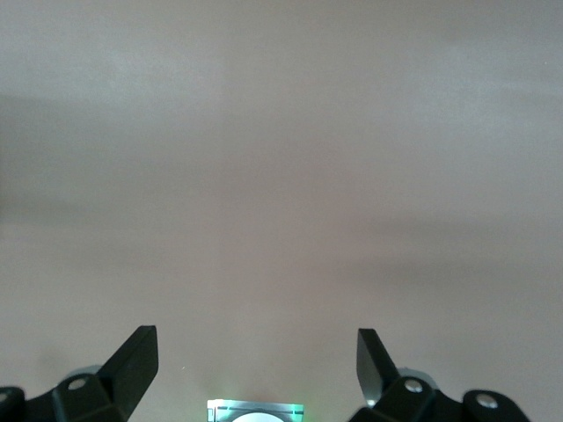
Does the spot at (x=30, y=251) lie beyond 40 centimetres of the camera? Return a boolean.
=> True
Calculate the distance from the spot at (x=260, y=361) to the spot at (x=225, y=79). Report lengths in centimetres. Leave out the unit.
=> 52.5
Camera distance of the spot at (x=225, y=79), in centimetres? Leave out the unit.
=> 54.8
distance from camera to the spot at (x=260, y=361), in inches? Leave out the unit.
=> 26.3
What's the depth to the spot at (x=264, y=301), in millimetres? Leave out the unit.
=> 637
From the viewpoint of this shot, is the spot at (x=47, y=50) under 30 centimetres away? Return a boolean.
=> False
